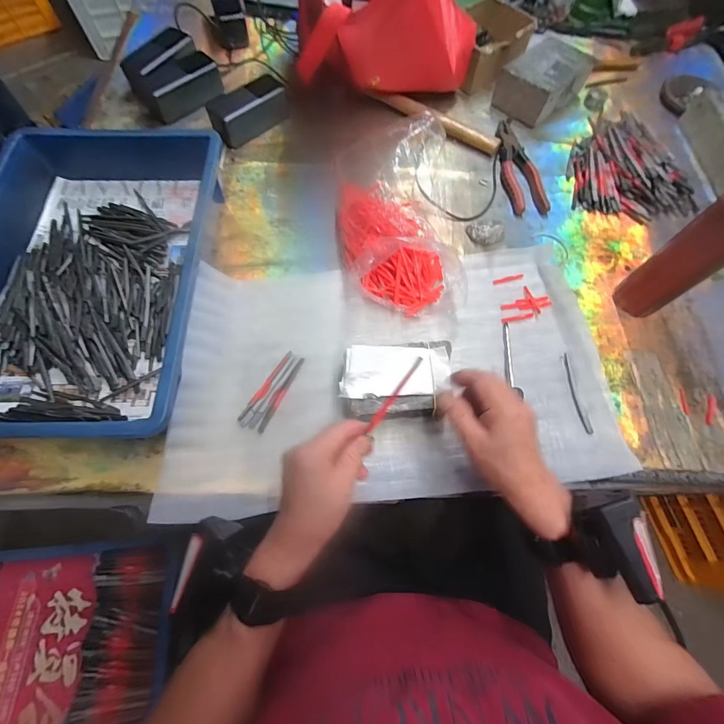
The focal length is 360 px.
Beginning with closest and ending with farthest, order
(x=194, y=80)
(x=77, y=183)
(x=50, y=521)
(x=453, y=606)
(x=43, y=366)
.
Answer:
(x=453, y=606) → (x=43, y=366) → (x=77, y=183) → (x=194, y=80) → (x=50, y=521)

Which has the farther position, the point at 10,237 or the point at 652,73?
the point at 652,73

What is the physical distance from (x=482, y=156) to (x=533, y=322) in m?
0.323

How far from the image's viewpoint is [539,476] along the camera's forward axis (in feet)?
0.926

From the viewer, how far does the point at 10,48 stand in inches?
58.19

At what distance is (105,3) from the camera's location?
1379mm

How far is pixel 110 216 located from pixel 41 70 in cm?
180.8

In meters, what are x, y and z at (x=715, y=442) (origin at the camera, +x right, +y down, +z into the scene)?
(0.418, 0.095, 0.422)

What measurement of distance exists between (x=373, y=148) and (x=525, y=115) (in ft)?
0.949

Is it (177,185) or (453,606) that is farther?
(177,185)

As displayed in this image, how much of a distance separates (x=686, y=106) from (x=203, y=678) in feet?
3.476

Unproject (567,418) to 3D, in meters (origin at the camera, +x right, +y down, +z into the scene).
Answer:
(0.247, 0.068, 0.431)

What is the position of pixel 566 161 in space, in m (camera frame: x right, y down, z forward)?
(0.347, -0.340, 0.606)

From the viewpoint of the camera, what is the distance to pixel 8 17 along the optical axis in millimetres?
1432

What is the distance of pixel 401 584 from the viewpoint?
0.418 meters

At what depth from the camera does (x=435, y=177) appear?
1.666 feet

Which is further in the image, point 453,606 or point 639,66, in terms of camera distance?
point 639,66

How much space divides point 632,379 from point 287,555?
1.503 feet

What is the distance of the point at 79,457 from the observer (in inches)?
15.74

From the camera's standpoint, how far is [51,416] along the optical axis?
1.333 feet

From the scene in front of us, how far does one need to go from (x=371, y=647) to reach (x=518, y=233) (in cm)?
55.1

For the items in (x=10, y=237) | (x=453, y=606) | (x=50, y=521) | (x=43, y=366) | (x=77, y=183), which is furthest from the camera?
(x=50, y=521)

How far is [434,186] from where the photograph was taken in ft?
1.682
